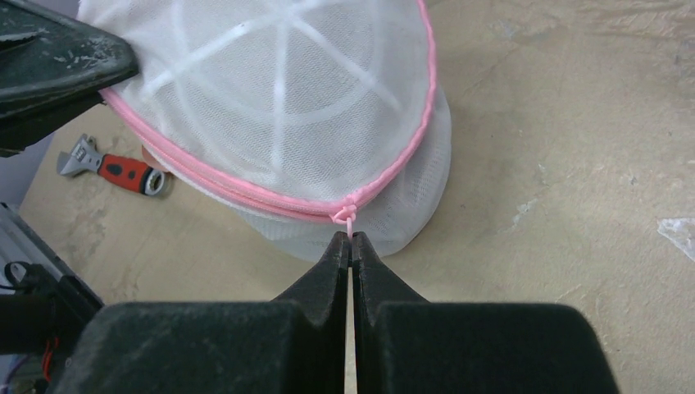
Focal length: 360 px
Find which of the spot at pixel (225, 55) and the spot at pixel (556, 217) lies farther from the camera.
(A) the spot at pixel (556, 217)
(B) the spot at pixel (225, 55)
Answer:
A
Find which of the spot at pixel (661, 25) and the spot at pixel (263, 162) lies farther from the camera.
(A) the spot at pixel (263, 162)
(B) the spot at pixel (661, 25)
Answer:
B
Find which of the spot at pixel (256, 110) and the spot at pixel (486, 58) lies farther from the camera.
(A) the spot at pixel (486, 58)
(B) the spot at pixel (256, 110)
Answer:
A
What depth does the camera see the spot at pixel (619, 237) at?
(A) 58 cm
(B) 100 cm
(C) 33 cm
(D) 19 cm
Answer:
D
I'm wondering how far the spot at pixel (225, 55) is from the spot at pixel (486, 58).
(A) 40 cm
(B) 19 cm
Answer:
B
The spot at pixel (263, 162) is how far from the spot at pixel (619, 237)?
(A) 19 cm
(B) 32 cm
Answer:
A
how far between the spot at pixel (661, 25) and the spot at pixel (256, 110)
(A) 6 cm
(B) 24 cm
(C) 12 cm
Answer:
B
